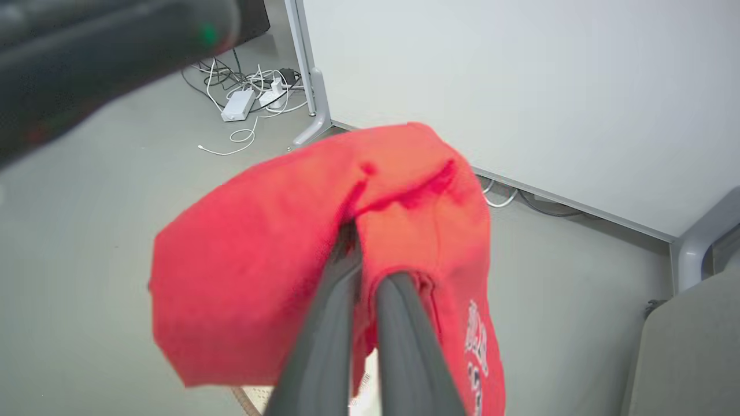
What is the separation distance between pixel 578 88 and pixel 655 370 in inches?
17.77

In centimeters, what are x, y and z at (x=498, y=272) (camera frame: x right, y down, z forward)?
(28.9, 14.9, 62.5)

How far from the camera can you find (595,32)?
0.43 metres

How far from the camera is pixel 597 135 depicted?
0.53 metres

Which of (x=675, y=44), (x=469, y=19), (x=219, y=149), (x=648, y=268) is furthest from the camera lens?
(x=219, y=149)

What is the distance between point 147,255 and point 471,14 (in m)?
0.94

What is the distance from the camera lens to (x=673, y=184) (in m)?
0.50

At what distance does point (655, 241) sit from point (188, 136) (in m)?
1.50

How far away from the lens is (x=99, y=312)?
0.63 metres

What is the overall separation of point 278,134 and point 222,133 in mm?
230

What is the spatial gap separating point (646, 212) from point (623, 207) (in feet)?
0.13

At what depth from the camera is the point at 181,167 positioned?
3.144 ft

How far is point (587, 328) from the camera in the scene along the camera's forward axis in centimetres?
53.1

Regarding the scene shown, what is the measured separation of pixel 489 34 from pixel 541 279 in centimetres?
51.2

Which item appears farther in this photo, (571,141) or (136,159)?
(136,159)

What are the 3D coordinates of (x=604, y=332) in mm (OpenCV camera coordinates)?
(454, 244, 522)

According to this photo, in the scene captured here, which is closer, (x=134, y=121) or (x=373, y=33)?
(x=373, y=33)

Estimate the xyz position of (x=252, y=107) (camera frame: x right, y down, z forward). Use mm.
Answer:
(-497, -421, 1207)

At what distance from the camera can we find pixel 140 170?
3.208 ft

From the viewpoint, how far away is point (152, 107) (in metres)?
1.29

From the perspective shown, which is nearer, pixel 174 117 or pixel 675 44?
pixel 675 44

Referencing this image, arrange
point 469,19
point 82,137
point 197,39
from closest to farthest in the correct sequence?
point 197,39
point 469,19
point 82,137

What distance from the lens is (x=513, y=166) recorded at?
0.68 meters
